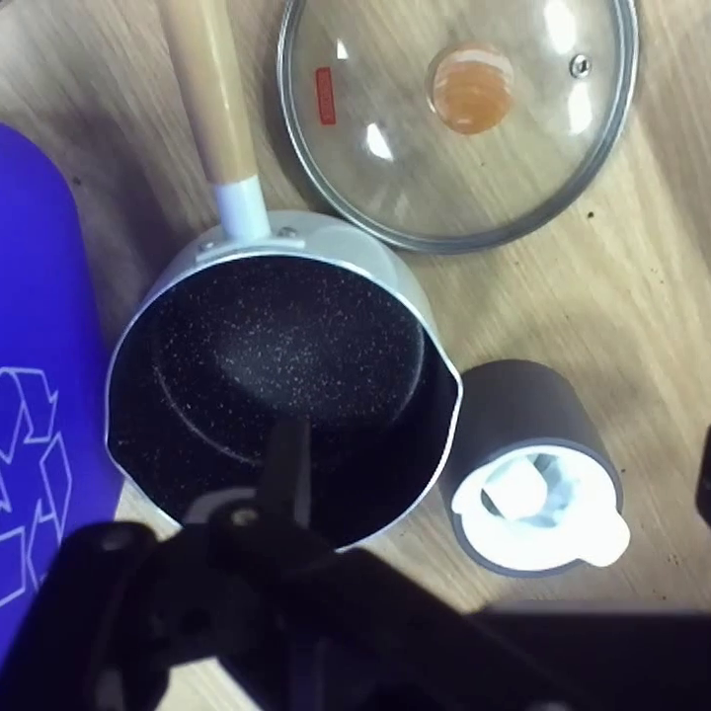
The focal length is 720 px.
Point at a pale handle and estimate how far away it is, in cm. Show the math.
Position in the image: (219, 75)
Edge pixels: (191, 123), (247, 112)
Span in pixels = sqrt((247 - 191)^2 + (123 - 112)^2) = 57 px
Real span ≈ 2.3 cm
Depth = focal length * real span / span in pixels = 720 * 2.3 / 57 = 29.1 cm
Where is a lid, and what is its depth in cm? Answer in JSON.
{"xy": [456, 97], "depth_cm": 30.4}
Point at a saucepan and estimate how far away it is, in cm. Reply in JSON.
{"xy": [280, 332], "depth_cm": 40.8}
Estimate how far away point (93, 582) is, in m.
0.097
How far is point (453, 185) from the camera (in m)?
0.380
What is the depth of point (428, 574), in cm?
49.1
